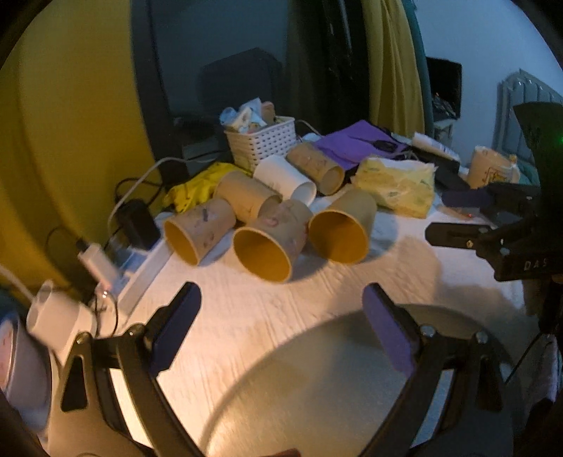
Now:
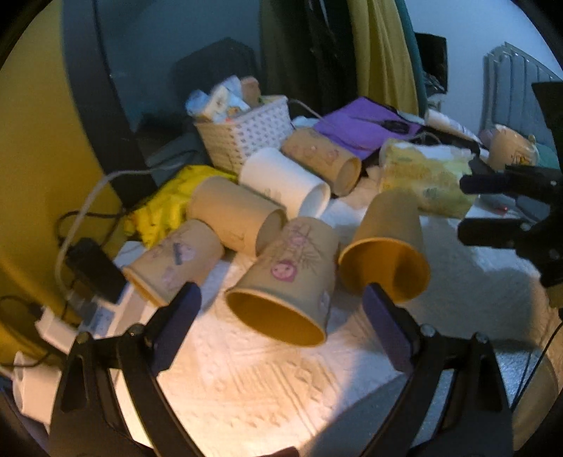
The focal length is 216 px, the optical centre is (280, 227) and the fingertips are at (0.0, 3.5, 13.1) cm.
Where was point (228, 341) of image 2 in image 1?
[228, 278]
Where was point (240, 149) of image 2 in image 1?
[256, 154]
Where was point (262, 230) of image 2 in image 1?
[263, 206]
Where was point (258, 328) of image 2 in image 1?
[250, 267]
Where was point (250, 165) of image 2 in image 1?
[261, 166]
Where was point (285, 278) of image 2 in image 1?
[270, 225]
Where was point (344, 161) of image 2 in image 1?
[329, 168]
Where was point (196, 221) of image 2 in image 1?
[219, 198]
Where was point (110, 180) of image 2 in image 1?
[159, 165]
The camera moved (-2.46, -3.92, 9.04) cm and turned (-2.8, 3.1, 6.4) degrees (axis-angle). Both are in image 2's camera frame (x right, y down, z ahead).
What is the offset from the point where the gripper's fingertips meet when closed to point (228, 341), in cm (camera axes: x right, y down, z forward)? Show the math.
Match in image 1: (228, 278)
Lens distortion: too large to triangulate
Depth ≈ 16.0 cm
Right of the camera ≈ -4.3 cm
Down from the camera ≈ 9.6 cm
Offset = (right, down, depth) − fingertips = (-4.3, 9.6, 16.0) − (0.0, 3.5, 13.1) = (-4.3, 6.1, 2.9) cm
Would closing now pinch that exact spot? no
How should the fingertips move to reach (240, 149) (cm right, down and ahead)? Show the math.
Match in image 1: (256, 154)
Lens distortion: small
Corrected for the turn = (256, 154) rotated by (2.8, -3.1, -6.4) degrees = (235, 145)
Shift in x = 235 − 240 = -5 px, too small to triangulate
Depth ≈ 23.3 cm
Right of the camera ≈ -4.5 cm
Down from the camera ≈ -9.0 cm
Offset = (right, down, depth) − fingertips = (-4.5, -9.0, 23.3) − (0.0, 3.5, 13.1) = (-4.5, -12.5, 10.2) cm
Would closing now pinch that exact spot? no
